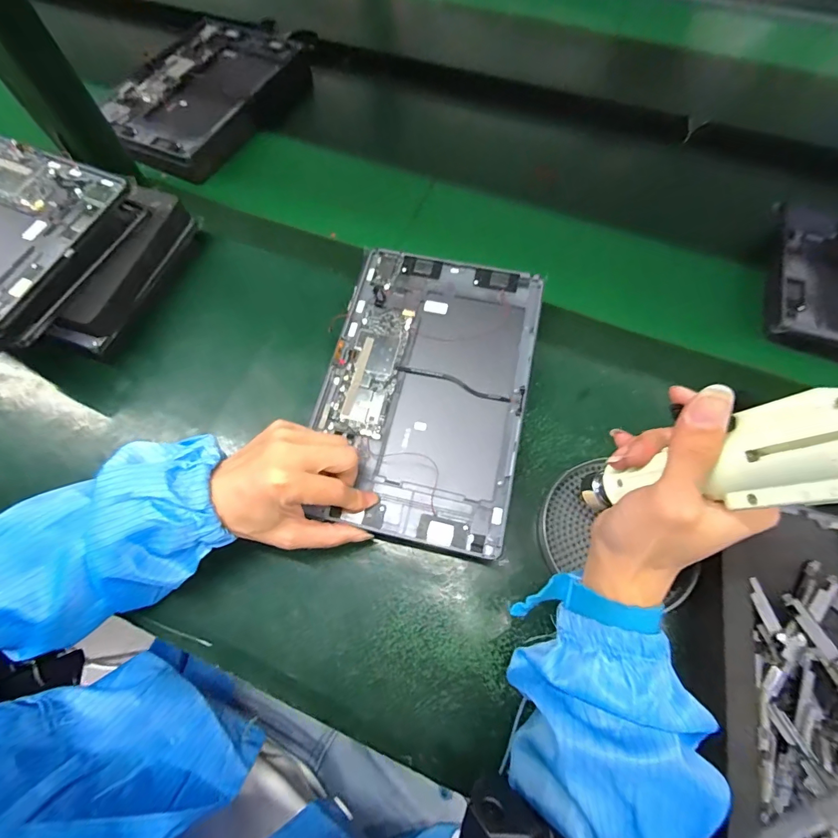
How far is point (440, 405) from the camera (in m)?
0.34
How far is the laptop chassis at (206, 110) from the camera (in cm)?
53.9
